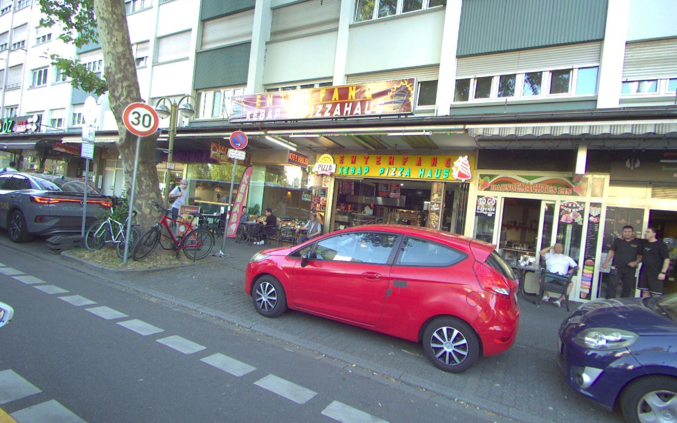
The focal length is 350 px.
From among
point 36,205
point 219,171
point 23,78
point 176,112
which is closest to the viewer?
point 36,205

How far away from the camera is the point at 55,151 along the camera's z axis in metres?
17.5

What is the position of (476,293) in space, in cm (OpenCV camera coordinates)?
(144, 74, 367)

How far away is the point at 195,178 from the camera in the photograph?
596 inches

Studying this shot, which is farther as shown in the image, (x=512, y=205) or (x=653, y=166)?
(x=512, y=205)

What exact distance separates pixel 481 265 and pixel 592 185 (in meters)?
5.96

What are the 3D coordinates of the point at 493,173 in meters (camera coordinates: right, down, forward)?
(3.93, -1.16, 8.93)

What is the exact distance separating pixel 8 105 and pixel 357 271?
33.2 m

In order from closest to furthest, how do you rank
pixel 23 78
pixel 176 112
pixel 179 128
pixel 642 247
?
pixel 642 247, pixel 176 112, pixel 179 128, pixel 23 78

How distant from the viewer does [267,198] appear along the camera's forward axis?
1343cm

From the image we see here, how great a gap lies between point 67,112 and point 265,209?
15291 mm

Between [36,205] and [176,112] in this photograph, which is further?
[176,112]

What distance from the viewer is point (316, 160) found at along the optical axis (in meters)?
11.6

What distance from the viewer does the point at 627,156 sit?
7567mm

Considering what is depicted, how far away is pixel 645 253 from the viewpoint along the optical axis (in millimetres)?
7073

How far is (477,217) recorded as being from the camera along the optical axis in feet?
30.0

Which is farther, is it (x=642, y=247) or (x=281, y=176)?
(x=281, y=176)

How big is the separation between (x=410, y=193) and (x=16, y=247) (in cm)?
1351

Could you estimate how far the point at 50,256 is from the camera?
7.12 m

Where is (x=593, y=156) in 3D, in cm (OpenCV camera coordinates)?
(575, -140, 789)

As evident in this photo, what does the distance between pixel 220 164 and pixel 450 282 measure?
12.1 metres

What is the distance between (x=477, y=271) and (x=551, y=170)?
5.95 m

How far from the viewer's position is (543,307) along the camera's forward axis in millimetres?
7102
